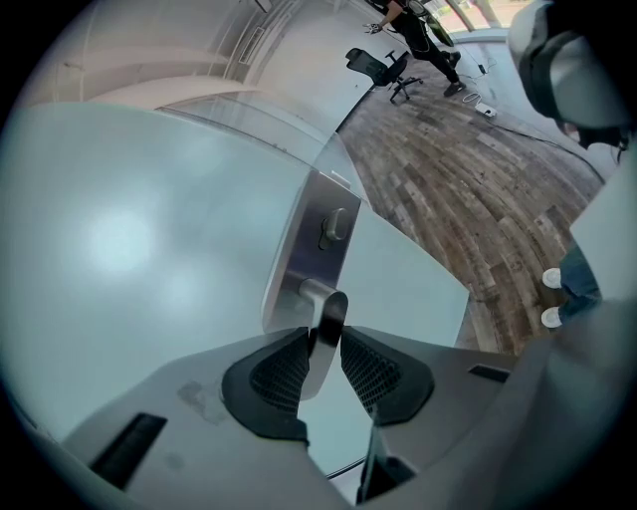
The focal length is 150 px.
the tall backplate/pixel <429, 247> closer to camera	The tall backplate
estimated depth of the small lock cylinder	5.4 inches
foreground pick, pixel <309, 200> vs the flat lever	The flat lever
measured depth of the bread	Not in this picture
